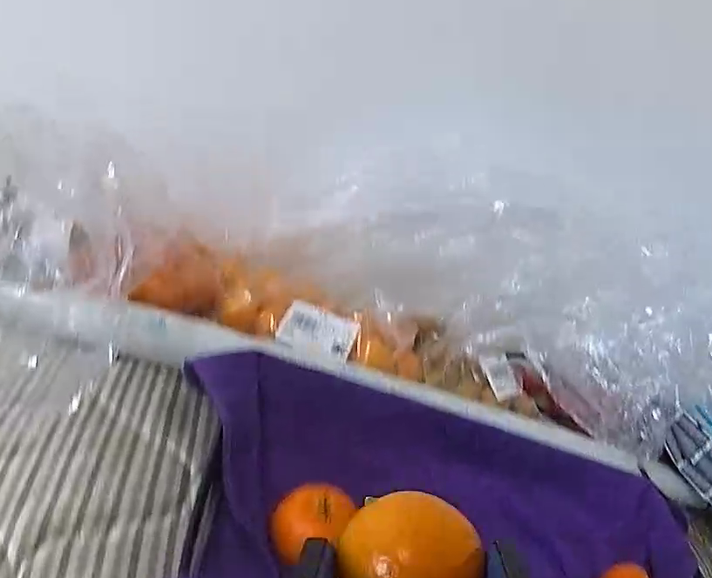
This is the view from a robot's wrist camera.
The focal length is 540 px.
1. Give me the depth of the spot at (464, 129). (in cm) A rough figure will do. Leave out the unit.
45
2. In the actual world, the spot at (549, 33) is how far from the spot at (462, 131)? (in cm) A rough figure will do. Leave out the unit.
13
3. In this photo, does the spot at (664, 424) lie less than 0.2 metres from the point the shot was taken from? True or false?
false
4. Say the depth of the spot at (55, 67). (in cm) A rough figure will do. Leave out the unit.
39
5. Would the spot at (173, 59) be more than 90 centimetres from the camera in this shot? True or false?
false
